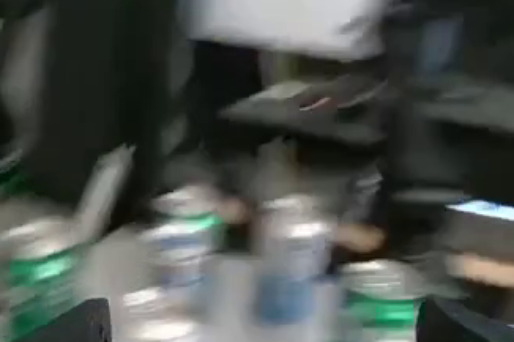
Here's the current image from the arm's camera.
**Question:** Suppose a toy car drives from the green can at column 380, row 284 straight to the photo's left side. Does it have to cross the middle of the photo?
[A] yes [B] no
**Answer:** A

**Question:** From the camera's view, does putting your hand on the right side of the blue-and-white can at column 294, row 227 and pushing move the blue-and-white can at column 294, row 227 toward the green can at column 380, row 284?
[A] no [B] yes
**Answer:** A

